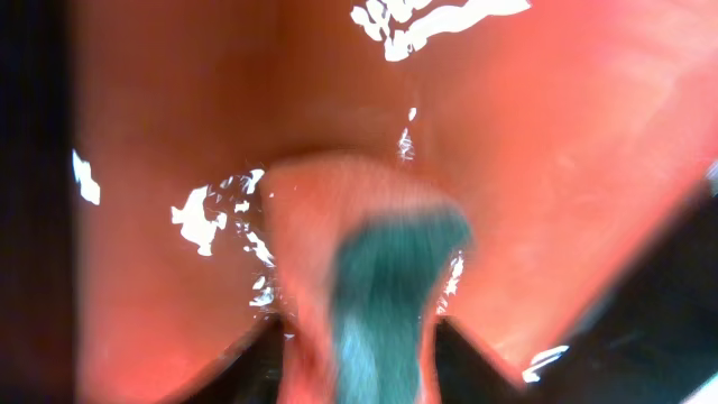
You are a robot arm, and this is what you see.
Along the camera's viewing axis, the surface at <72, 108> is 8.5 cm out.
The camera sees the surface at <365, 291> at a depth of 8.8 cm.
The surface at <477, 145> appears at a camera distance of 9.4 cm.
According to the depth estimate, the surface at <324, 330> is 8.7 cm from the camera.
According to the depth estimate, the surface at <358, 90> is 8.2 cm from the camera.
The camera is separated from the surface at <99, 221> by 10.1 cm.
